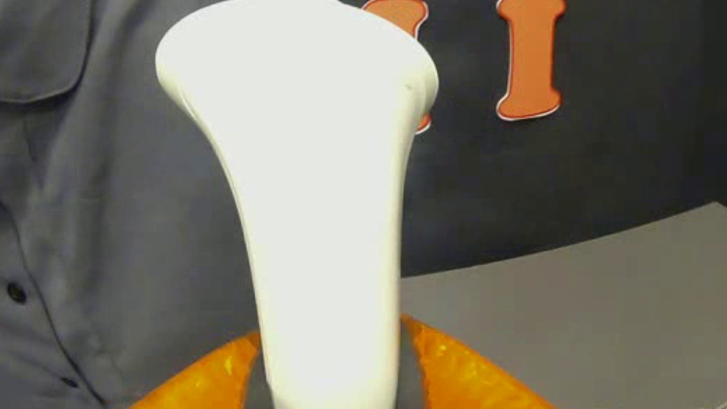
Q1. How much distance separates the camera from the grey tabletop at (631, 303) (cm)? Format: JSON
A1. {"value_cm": 41.8}

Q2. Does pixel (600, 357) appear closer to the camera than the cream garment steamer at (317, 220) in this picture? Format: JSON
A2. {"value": false}

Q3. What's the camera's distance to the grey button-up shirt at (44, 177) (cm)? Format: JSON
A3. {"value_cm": 21.2}

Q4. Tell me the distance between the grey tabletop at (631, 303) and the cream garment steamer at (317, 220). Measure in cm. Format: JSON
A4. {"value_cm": 44.2}

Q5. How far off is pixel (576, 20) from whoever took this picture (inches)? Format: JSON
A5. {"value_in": 36.0}

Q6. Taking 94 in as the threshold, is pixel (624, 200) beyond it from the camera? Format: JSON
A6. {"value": false}

